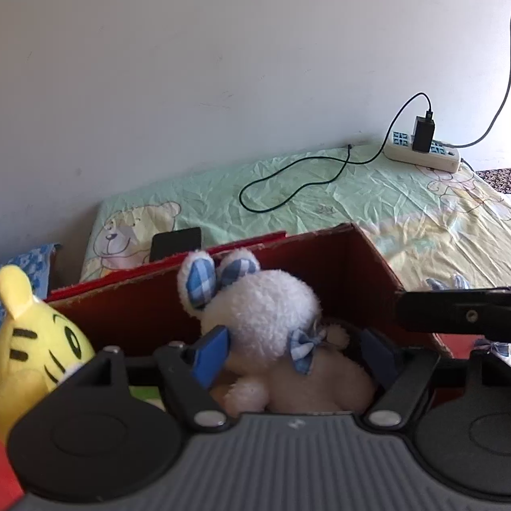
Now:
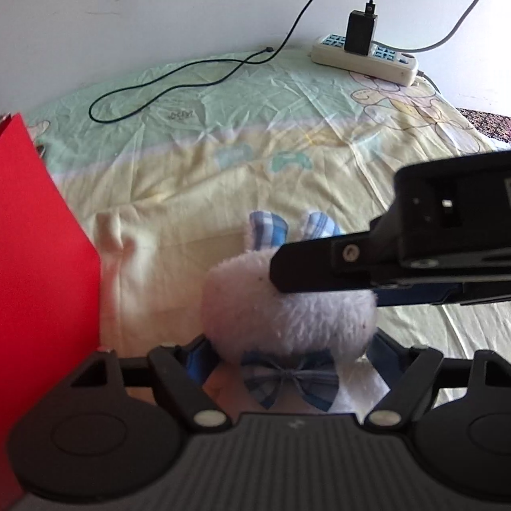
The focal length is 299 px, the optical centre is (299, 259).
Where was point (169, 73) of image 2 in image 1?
[282, 168]
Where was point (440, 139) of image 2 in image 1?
[489, 214]
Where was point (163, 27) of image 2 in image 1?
[269, 125]
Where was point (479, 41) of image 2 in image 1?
[488, 113]
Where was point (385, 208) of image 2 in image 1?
[479, 269]
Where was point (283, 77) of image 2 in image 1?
[376, 174]
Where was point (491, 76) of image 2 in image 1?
[498, 139]
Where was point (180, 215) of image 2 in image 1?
hidden
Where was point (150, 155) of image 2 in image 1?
hidden
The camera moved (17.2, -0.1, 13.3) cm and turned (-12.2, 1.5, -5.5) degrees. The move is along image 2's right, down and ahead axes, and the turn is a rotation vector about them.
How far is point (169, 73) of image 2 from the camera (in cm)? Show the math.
In image 1: (282, 168)
Lens distortion: too large to triangulate
Depth ≈ 34.7 cm
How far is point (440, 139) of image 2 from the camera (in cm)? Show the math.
In image 1: (489, 214)
Lens distortion: too large to triangulate
Depth ≈ 30.3 cm
